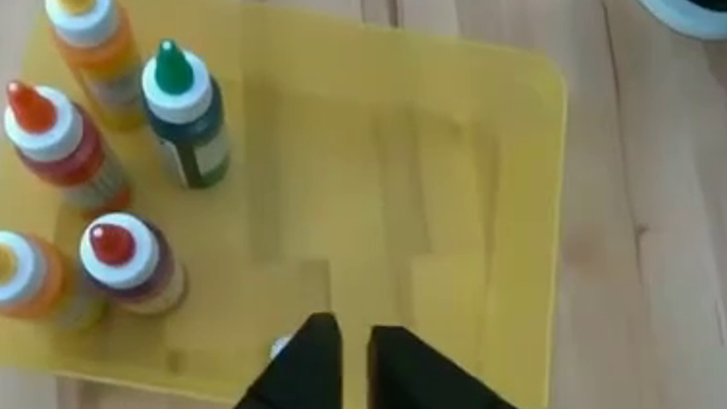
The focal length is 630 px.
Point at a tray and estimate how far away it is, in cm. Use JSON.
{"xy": [378, 218], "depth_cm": 34.6}
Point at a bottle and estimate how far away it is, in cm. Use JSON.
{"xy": [180, 87], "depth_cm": 25.1}
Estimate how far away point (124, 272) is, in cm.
23.3
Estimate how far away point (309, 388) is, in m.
0.076
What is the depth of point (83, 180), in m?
0.279
